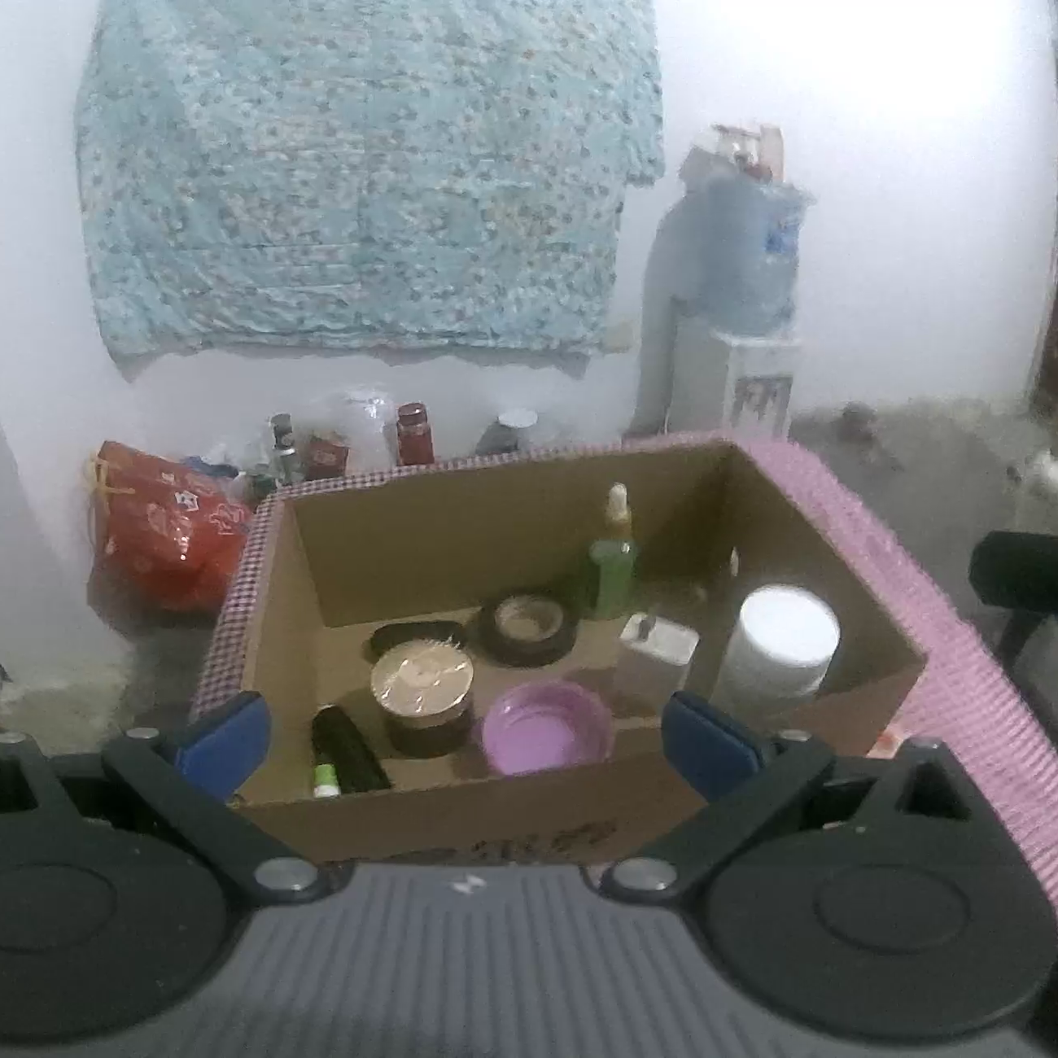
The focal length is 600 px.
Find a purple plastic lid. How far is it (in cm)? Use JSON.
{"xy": [547, 725], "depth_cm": 35.1}
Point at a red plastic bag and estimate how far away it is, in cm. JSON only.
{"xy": [160, 538], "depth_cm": 97.3}
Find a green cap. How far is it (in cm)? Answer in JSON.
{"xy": [325, 776], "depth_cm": 30.6}
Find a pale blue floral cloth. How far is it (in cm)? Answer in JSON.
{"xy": [372, 180], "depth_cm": 123.5}
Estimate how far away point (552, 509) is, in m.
0.40
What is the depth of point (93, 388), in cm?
115.3
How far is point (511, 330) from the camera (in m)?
1.53
